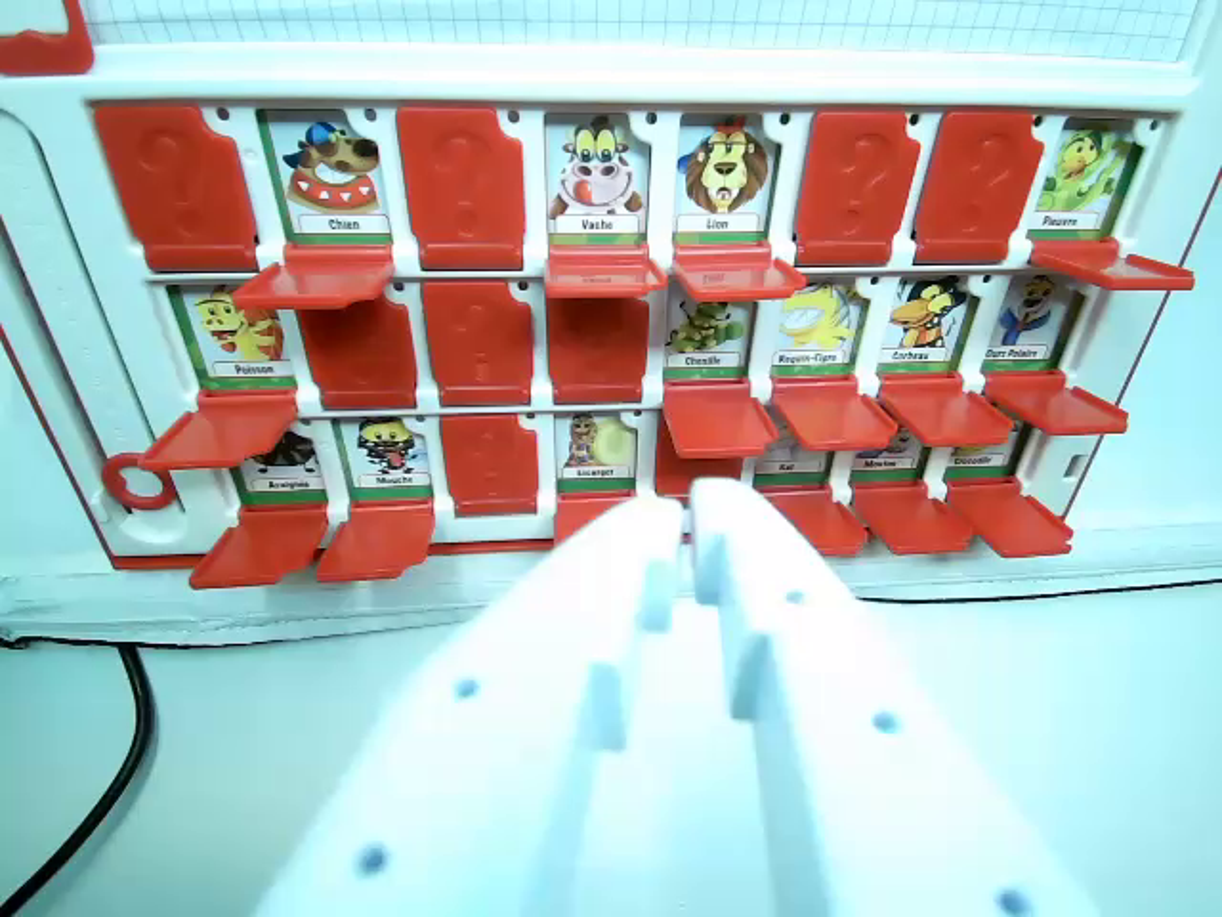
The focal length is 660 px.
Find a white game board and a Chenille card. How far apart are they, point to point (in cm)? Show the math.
White game board: pixel (629, 81), depth ≈ 14.8 cm
Chenille card: pixel (705, 329), depth ≈ 19.0 cm
Offset in the image plane ≈ 5.4 cm
Depth offset = 19.0 − 14.8 = 4.2 cm
Total distance = √(offset in the image plane² + depth offset²) = √(5.4² + 4.2²) = 6.8 cm
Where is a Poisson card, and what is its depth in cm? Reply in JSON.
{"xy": [239, 335], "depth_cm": 18.0}
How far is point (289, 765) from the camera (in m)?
0.215
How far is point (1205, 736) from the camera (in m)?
0.240
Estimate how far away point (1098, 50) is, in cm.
15.6
